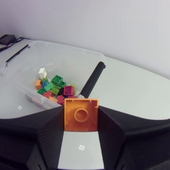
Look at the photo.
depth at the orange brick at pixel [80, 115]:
10cm
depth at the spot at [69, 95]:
36cm
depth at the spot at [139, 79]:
46cm
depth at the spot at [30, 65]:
37cm
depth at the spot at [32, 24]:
65cm
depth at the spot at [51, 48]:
34cm
